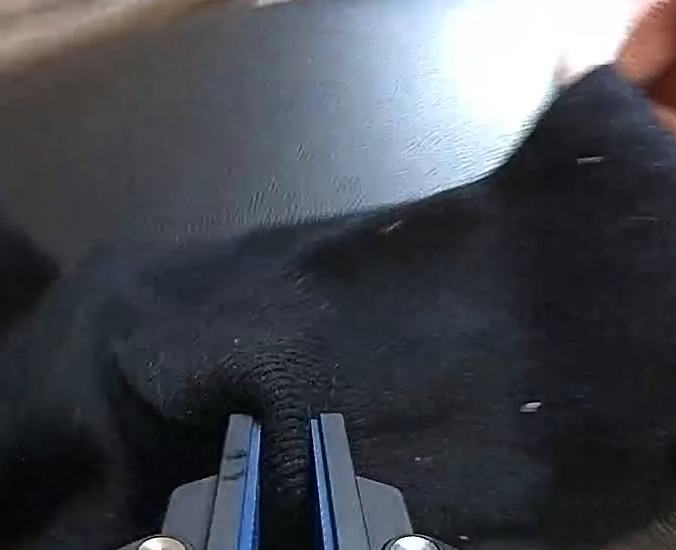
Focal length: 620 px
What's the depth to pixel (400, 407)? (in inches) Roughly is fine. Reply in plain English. Pixel (400, 407) has a depth from the camera of 6 in.
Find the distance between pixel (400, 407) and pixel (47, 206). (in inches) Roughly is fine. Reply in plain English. Pixel (400, 407) and pixel (47, 206) sit about 7 in from each other.
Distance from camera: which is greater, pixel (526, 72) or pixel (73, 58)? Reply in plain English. Given pixel (526, 72) and pixel (73, 58), the farther one from the lens is pixel (73, 58).
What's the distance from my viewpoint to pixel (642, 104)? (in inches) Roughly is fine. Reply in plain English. Looking through the camera, pixel (642, 104) is about 6 in away.
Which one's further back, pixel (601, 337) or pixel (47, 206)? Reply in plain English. From the camera's viewpoint, the farther of pixel (601, 337) and pixel (47, 206) is pixel (47, 206).
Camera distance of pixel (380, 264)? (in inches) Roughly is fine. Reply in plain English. Pixel (380, 264) appears at a camera distance of 7 in.
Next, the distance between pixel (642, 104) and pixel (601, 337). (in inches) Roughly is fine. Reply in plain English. The direct distance between pixel (642, 104) and pixel (601, 337) works out to 3 in.
